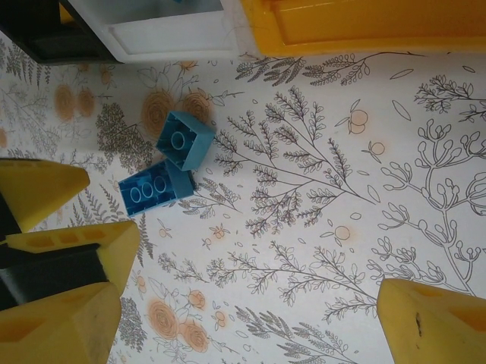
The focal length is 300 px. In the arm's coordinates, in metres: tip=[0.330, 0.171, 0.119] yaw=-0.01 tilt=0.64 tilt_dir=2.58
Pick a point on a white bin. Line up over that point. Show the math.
White bin: pixel (170, 34)
Spot straight below the gripper: (339, 220)
Offset right in the picture ≈ -0.091 m
Offset up in the picture ≈ 0.115 m
Picture right, in the arm's axes = (cos(yaw), sin(yaw)) = (cos(-0.01), sin(-0.01)) = (1.000, -0.010)
Picture up, in the arm's axes = (-sin(yaw), cos(yaw)) = (0.010, 1.000)
Move = offset right × picture right + offset up × picture up = -0.091 × (1.000, -0.010) + 0.115 × (0.010, 1.000) = (-0.090, 0.116) m
Target = tip + move = (0.330, 0.171) + (-0.090, 0.116) = (0.240, 0.287) m
Length of the move = √((-0.090)² + 0.116²) = 0.147 m
Lined up to begin with (within 0.02 m)? 0.147 ≥ 0.02, so no
